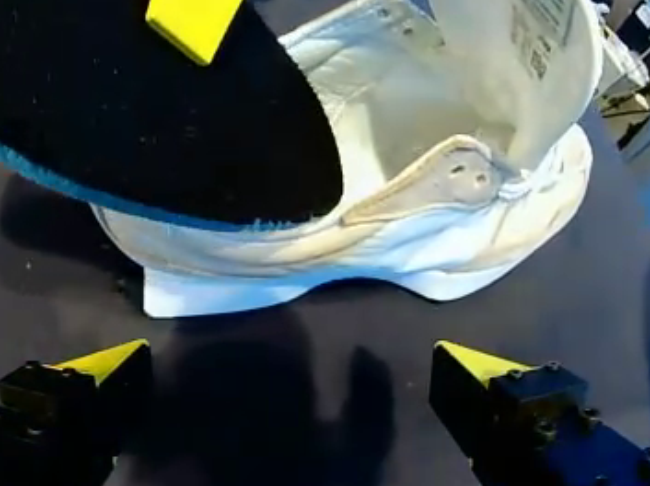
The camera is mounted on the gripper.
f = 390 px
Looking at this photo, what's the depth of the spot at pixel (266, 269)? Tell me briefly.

Depth: 5.0 inches.

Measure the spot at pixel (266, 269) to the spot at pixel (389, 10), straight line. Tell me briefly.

4.2 inches or so.

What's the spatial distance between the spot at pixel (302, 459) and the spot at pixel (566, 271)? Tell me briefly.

roughly 8.4 inches

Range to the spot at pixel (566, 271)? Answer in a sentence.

I'd say 9.5 inches.

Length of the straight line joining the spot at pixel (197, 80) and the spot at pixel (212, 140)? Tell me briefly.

Roughly 0.6 inches in a straight line.

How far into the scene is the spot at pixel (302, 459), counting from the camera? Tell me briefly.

Approximately 6.7 inches.

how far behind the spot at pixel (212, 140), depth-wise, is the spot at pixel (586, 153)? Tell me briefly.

Close to 4.8 inches.

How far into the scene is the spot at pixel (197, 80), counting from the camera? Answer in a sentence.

That's 3.0 inches.

